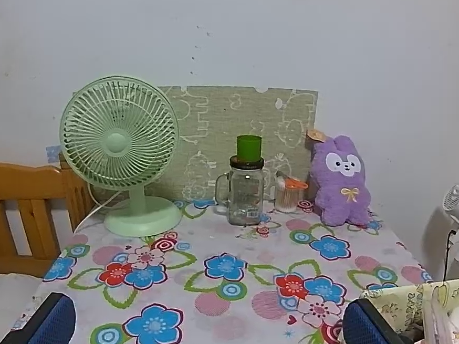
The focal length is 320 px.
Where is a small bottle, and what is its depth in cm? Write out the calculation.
Location: (240, 190)
Endpoints: (239, 135), (239, 225)
Apparent span = 225 − 135 = 90 px
Actual span ≈ 19.0 cm
Distance from the camera = focal length × actual span / apparent span = 320 × 19.0 / 90 = 67.6 cm
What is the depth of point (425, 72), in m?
0.676
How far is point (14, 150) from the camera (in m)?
0.755
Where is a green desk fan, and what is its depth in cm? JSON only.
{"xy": [120, 122], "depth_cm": 51.6}
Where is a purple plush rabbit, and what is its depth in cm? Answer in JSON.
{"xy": [342, 198], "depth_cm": 67.1}
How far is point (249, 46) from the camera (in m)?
0.673
